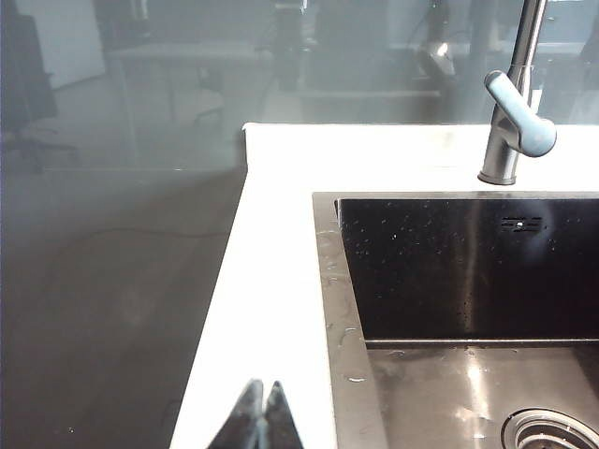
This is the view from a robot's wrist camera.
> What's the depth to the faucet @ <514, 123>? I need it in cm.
46.3 cm, roughly.
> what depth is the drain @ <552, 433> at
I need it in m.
0.455 m, roughly.
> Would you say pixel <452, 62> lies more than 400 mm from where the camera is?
Yep
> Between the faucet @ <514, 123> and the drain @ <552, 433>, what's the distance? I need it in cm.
That's roughly 33.6 cm.
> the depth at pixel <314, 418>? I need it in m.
I'd estimate 0.218 m.
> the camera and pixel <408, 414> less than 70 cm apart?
Yep
